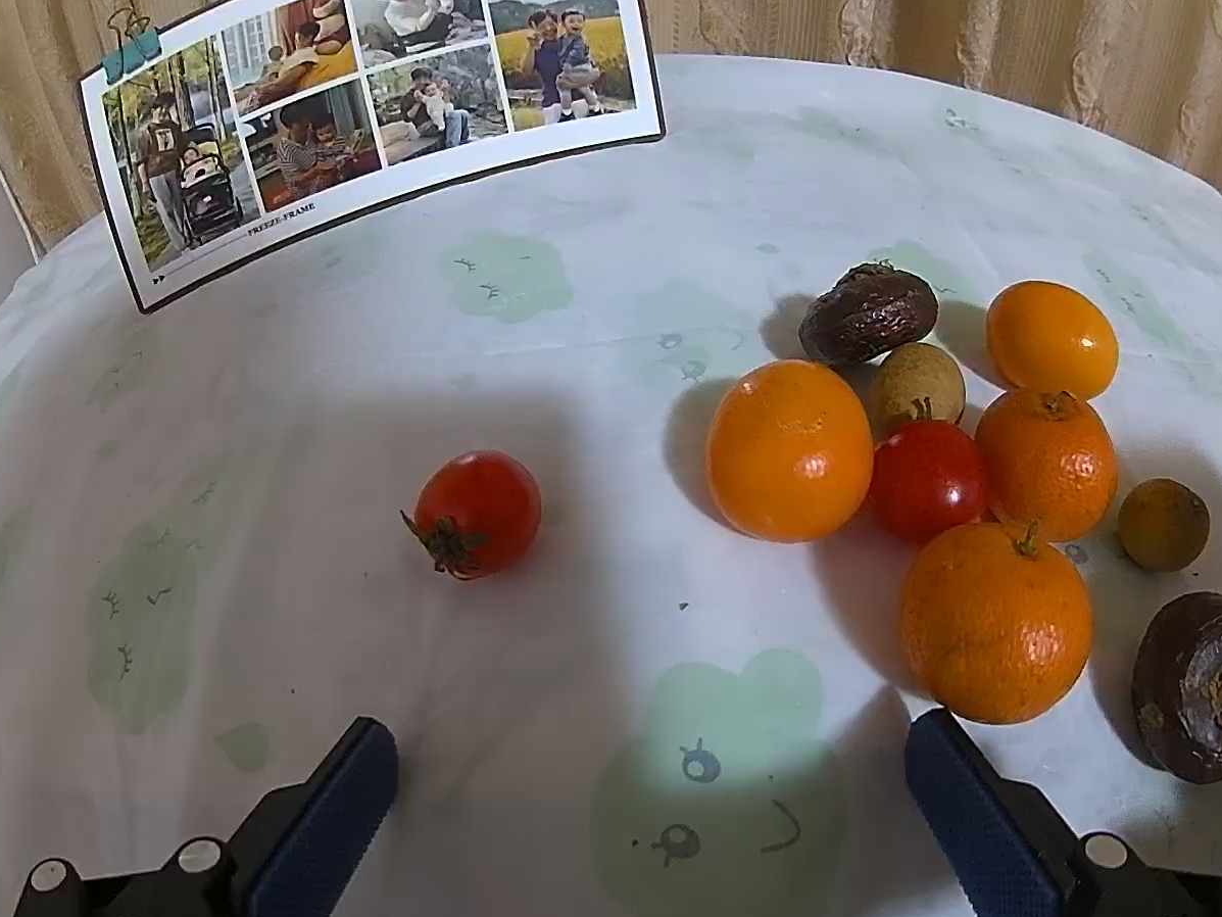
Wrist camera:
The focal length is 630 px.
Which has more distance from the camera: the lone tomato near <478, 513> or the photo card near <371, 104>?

photo card

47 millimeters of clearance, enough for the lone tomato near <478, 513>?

Yes.

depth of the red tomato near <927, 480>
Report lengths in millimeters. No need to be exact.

124

